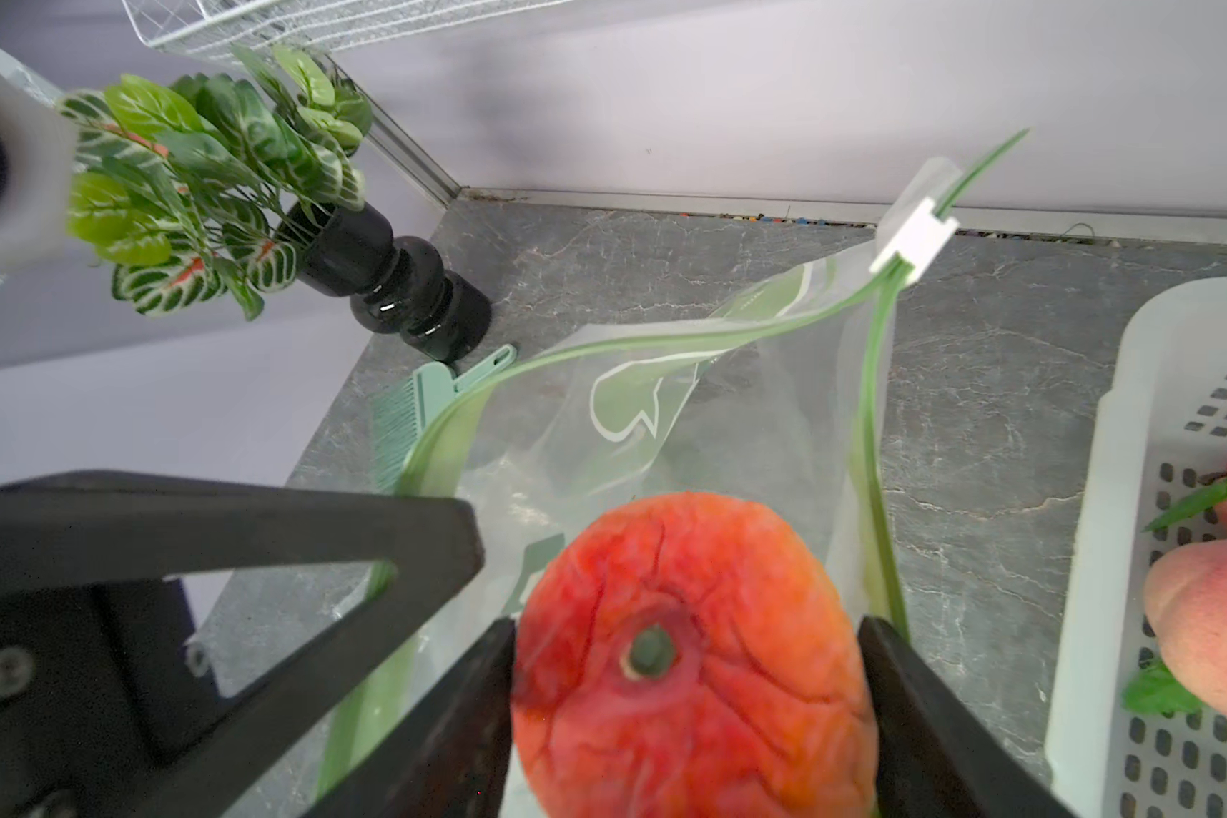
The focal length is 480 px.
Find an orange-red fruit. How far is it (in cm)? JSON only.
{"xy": [746, 736], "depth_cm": 7.1}
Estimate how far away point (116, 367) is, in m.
0.487
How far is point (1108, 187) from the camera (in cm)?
32.7
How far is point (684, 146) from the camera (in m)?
0.468
